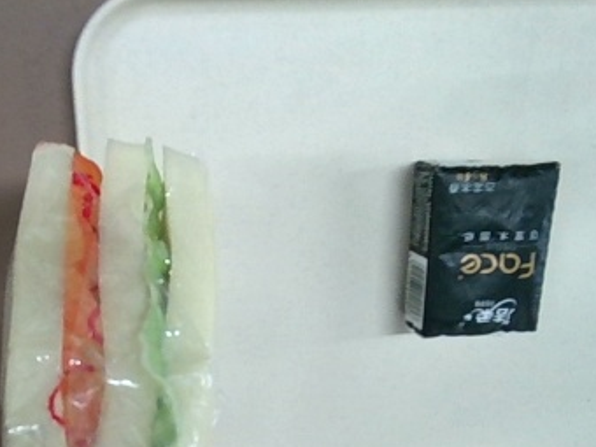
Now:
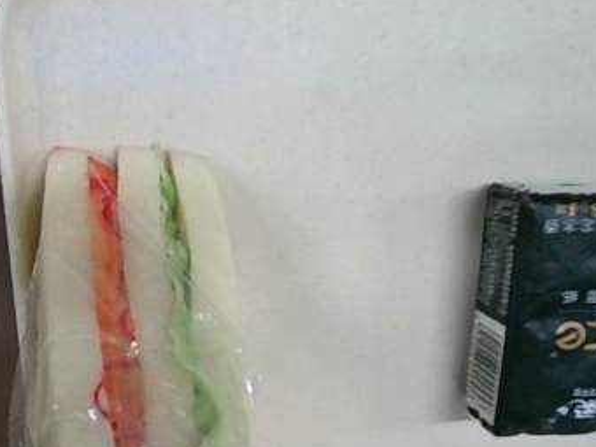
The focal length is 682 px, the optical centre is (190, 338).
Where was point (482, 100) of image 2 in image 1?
[409, 103]
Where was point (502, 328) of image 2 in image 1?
[425, 260]
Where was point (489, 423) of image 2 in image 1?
[419, 328]
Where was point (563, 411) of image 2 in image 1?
[468, 317]
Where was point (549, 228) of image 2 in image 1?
[452, 190]
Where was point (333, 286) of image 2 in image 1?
[309, 235]
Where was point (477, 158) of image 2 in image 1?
[407, 143]
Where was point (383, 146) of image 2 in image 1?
[341, 135]
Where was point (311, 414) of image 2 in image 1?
[294, 329]
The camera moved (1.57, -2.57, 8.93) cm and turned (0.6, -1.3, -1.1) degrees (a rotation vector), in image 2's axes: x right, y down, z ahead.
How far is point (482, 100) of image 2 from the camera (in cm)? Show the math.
In image 1: (409, 103)
Lens distortion: small
Corrected for the turn = (409, 103) rotated by (-0.6, 1.3, 1.1) degrees = (430, 114)
Shift in x = 430 - 482 = -52 px
Pixels from centre = 430 - 190 = 240 px
Depth = (focal length * move right - pixels from centre * move ahead) / shift = (682 * 1.57 - 240 * 8.93) / (-52) = (1070.74 - 2143.2) / (-52) = -1072.46 / (-52) = 20.6 cm
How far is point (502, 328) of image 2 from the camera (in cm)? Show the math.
In image 1: (425, 260)
Lens distortion: small
Corrected for the turn = (425, 260) rotated by (-0.6, 1.3, 1.1) degrees = (444, 271)
Shift in x = 444 - 502 = -58 px
Pixels from centre = 444 - 190 = 254 px
Depth = (focal length * move right - pixels from centre * move ahead) / shift = (682 * 1.57 - 254 * 8.93) / (-58) = (1070.74 - 2268.22) / (-58) = -1197.48 / (-58) = 20.6 cm
